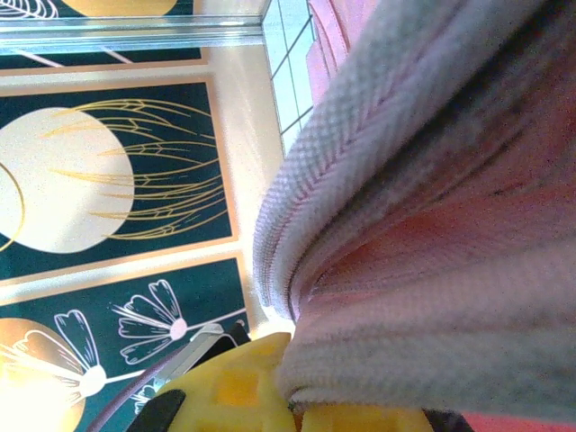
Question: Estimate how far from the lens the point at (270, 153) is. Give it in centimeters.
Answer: 72.2

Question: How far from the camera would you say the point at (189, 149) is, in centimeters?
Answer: 68.2

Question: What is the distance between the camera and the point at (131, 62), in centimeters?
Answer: 65.1

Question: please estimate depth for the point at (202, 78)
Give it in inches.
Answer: 27.0

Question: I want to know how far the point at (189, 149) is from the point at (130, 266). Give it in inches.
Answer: 9.7

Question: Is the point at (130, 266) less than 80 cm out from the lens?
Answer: yes

